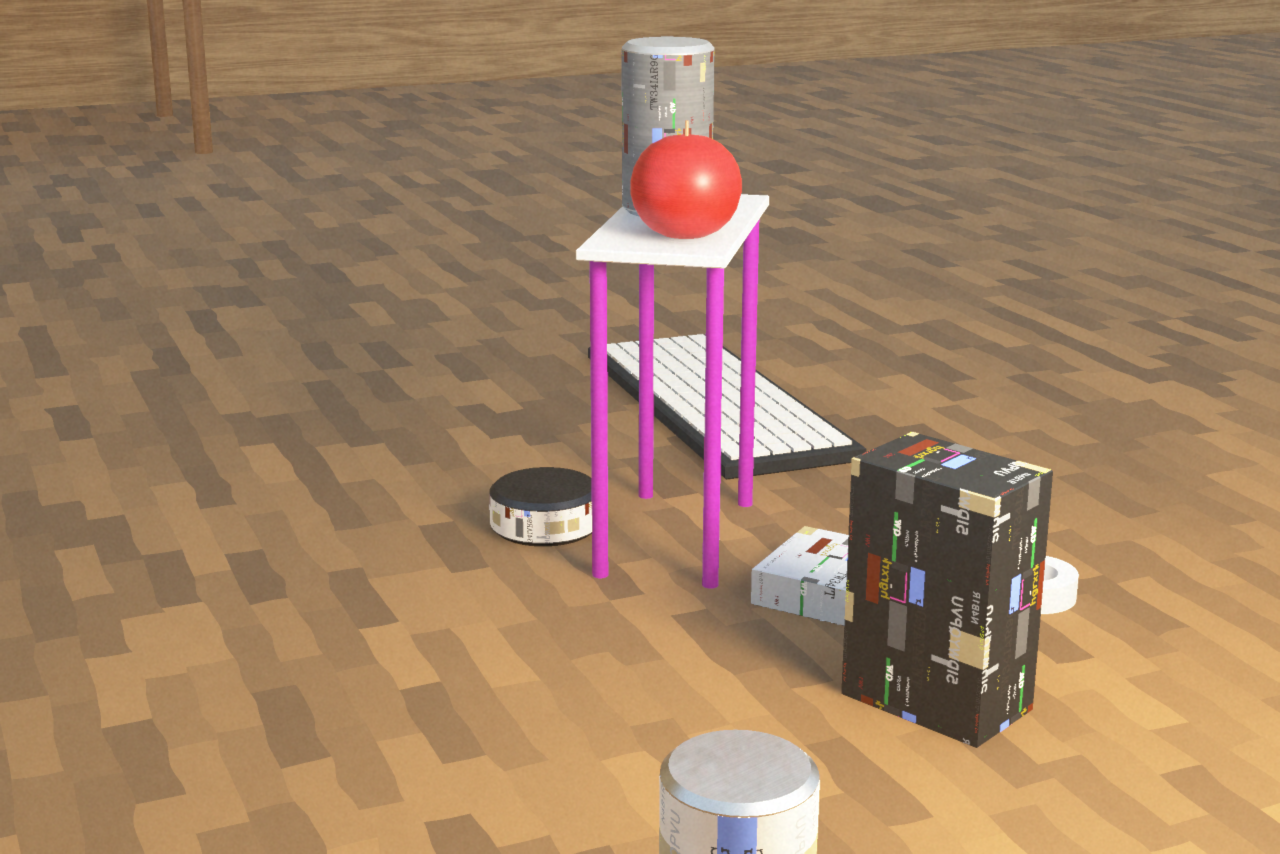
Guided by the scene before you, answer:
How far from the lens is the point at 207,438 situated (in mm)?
1553

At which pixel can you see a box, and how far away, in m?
(945, 585), 1.032 m

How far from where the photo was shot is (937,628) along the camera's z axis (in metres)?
1.044

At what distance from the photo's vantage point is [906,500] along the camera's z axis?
1.036 meters

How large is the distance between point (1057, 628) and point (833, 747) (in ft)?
0.765

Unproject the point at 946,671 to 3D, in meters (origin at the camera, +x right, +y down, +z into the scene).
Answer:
(0.182, 0.145, 1.047)

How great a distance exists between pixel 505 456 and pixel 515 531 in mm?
194

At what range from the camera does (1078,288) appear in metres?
2.036

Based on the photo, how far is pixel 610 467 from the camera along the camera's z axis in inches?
58.54

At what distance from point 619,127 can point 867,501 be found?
81.29 inches

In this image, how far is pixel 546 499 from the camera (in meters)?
1.325

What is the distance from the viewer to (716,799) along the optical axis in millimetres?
787

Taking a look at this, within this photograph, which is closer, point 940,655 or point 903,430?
point 940,655

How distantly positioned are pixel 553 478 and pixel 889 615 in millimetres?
378

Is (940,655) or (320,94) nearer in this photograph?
(940,655)

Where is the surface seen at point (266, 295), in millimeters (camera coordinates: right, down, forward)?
(-425, -150, 2002)

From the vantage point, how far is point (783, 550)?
1254 mm

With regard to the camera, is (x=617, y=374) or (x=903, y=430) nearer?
(x=903, y=430)
